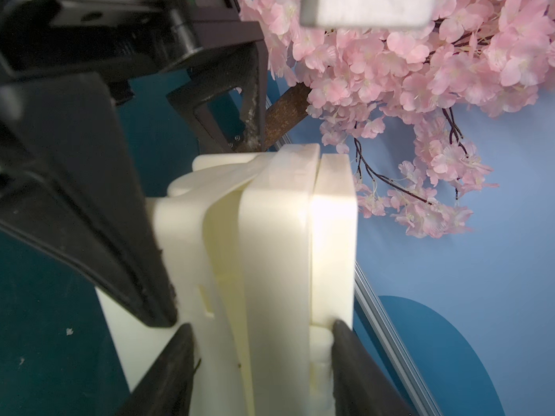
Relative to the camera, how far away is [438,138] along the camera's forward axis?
403 mm

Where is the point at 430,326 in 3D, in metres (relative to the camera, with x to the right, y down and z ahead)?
(0.294, 0.212, 0.553)

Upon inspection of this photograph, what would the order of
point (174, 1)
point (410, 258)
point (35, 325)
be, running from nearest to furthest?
point (174, 1)
point (35, 325)
point (410, 258)

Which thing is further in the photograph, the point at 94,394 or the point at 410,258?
the point at 410,258

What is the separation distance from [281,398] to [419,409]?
61.6 centimetres

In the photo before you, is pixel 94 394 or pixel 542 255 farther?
pixel 542 255

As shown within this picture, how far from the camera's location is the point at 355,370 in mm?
77

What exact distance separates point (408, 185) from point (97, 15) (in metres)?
0.462

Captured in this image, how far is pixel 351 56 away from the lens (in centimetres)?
29.0

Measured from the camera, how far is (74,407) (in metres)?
0.250

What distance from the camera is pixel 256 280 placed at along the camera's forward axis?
8.5 centimetres

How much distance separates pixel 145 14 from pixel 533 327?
64.1 centimetres

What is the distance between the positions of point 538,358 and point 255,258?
0.618 meters

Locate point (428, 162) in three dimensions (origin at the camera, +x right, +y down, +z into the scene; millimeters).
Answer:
(223, -65, 414)

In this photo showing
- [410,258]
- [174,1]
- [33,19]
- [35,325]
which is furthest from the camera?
[410,258]

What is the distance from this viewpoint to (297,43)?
260 mm

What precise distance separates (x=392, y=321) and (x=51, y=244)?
631mm

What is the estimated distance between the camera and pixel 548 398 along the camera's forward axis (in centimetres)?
48.3

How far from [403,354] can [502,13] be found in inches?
21.81

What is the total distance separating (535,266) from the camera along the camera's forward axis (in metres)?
0.450

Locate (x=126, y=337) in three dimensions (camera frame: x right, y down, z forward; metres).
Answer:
(-0.060, 0.047, 0.103)

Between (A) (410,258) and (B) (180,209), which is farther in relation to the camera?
(A) (410,258)

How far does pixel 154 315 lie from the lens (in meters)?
0.089
